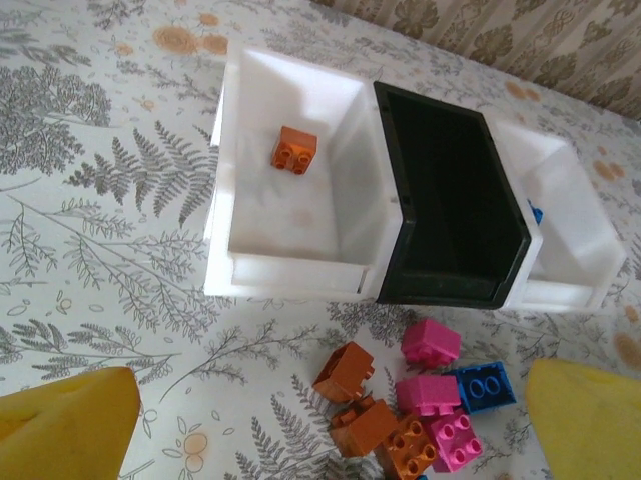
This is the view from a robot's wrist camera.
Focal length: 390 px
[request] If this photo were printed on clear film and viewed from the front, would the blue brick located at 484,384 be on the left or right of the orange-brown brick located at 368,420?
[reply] right
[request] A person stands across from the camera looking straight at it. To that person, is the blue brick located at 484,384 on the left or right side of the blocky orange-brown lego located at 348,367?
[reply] left
